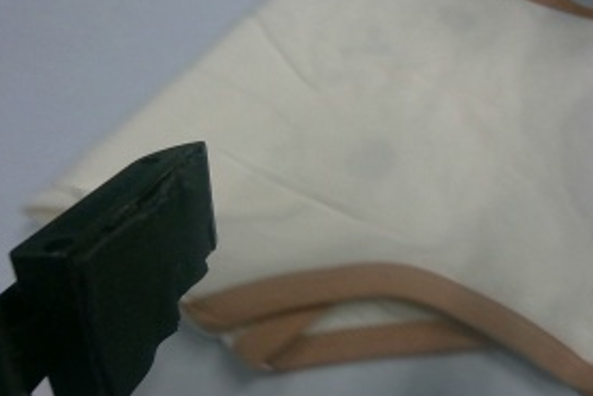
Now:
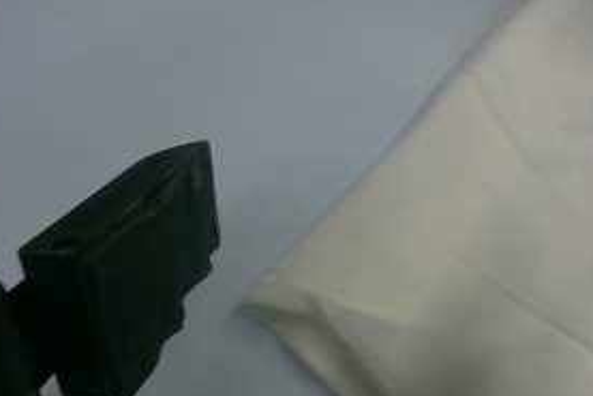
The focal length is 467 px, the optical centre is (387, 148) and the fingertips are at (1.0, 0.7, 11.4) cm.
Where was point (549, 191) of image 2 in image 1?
[320, 99]
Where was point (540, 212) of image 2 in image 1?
[310, 116]
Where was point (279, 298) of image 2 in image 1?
[63, 201]
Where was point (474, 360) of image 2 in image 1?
[250, 231]
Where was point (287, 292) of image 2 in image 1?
[70, 194]
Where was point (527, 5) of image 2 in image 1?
out of view
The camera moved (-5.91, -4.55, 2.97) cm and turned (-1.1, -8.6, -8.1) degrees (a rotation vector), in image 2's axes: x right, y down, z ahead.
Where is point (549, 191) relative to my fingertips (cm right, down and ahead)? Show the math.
In image 1: (320, 99)
Lens distortion: small
With the camera's turn undone = (320, 99) rotated by (1.1, 8.6, 8.1) degrees = (398, 86)
Shift in x = 398 − 549 = -151 px
Pixels from centre = 398 − 387 = 11 px
Depth = (focal length × move right − pixels from centre × move ahead) ÷ shift = (467 × (-5.91) − 11 × 2.97) ÷ (-151) = (-2759.97 − 32.67) ÷ (-151) = -2792.64 ÷ (-151) = 18.5 cm
Right of the camera = (x − centre x) × depth ÷ focal length = (549 − 387) × 18.5 ÷ 467 = 6.4 cm
Down from the camera = (y − centre y) × depth ÷ focal length = (191 − 148) × 18.5 ÷ 467 = 1.7 cm
Offset = (right, down, depth) − fingertips = (6.4, 1.7, 18.5) − (1.0, 0.7, 11.4) = (5.4, 1.0, 7.1) cm
Between the fingers? no
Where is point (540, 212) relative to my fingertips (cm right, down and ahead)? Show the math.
In image 1: (310, 116)
Lens distortion: small
With the camera's turn undone = (310, 116) rotated by (1.1, 8.6, 8.1) degrees = (386, 102)
Shift in x = 386 − 540 = -154 px
Pixels from centre = 386 − 387 = -1 px
Depth = (focal length × move right − pixels from centre × move ahead) ÷ shift = (467 × (-5.91) − (-1) × 2.97) ÷ (-154) = (-2759.97 − (-2.97)) ÷ (-154) = -2757 ÷ (-154) = 17.9 cm
Right of the camera = (x − centre x) × depth ÷ focal length = (540 − 387) × 17.9 ÷ 467 = 5.9 cm
Down from the camera = (y − centre y) × depth ÷ focal length = (212 − 148) × 17.9 ÷ 467 = 2.5 cm
Offset = (right, down, depth) − fingertips = (5.9, 2.5, 17.9) − (1.0, 0.7, 11.4) = (4.9, 1.8, 6.5) cm
Between the fingers? no
